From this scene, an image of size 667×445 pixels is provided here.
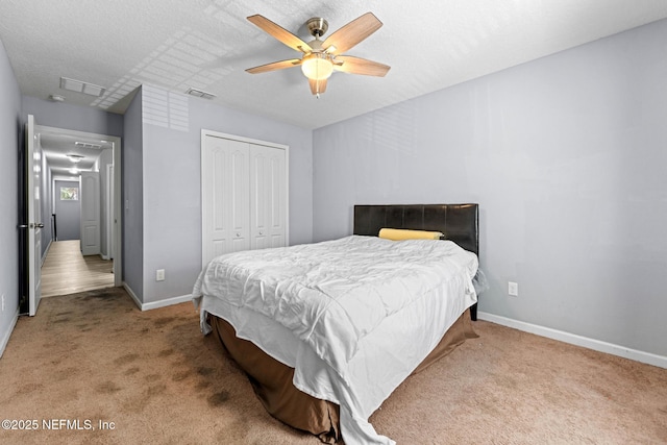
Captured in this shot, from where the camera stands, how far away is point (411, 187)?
3.57m

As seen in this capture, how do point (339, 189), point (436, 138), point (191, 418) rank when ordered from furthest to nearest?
point (339, 189) > point (436, 138) > point (191, 418)

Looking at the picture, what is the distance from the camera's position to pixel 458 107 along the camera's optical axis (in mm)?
3146

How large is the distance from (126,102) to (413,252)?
3.89 meters

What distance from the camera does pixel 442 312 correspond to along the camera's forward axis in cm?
203

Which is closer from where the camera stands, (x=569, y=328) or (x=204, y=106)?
(x=569, y=328)

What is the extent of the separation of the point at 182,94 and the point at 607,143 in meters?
4.16

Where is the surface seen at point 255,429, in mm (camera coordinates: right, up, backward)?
(-392, -1047, -1498)

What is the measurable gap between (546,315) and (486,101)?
2.09 m

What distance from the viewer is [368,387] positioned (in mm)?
1423

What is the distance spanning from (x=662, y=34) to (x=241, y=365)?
374 cm

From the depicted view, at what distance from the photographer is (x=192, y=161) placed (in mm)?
3619

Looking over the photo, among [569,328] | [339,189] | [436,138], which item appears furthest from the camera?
[339,189]

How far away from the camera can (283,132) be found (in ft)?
15.0

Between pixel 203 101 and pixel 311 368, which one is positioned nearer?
pixel 311 368

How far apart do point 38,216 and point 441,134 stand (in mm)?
4600

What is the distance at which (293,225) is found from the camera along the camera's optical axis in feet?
15.6

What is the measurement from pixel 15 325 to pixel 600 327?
16.9ft

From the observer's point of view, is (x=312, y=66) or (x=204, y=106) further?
(x=204, y=106)

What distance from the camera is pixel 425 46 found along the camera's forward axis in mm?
2441

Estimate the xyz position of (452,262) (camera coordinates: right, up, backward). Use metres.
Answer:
(0.96, -0.32, -2.39)

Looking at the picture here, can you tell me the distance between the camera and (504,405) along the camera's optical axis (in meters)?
1.70

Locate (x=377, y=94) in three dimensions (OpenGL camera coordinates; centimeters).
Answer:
(51, 148, -343)
